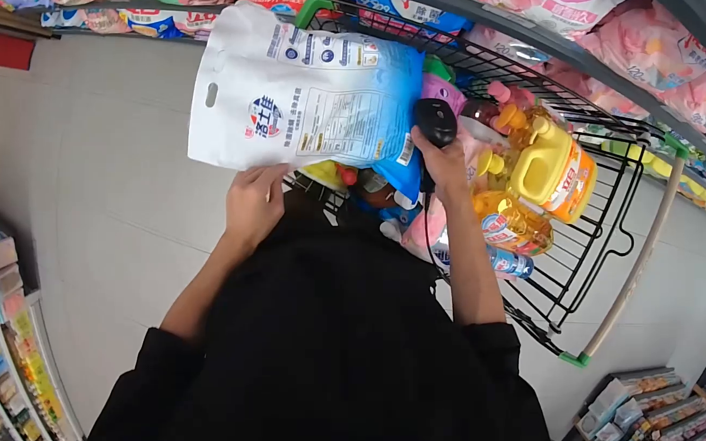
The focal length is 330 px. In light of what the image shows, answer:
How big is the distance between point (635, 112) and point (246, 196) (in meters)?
0.949

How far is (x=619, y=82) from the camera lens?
0.516 metres

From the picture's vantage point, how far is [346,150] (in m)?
0.499

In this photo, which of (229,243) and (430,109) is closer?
(229,243)

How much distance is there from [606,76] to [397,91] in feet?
1.646

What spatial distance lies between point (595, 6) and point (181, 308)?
748 mm

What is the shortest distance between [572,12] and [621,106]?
0.455m

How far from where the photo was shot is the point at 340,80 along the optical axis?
514 mm

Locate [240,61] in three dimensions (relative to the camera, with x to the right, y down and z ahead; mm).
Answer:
(-179, -242, 455)

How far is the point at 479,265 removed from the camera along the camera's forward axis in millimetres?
429

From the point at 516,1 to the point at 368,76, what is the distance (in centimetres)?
27.2

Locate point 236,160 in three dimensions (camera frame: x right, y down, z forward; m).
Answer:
(-0.183, -0.091, 0.493)

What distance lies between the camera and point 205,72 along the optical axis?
44.1 centimetres

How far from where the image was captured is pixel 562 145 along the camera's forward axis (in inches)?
19.60

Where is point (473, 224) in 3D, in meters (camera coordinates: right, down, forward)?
(0.168, 0.007, 0.447)

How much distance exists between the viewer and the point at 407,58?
1.801 ft

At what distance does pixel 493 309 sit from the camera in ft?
1.379

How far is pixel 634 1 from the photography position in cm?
29.1

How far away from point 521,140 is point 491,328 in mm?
396

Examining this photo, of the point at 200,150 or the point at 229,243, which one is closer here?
the point at 229,243
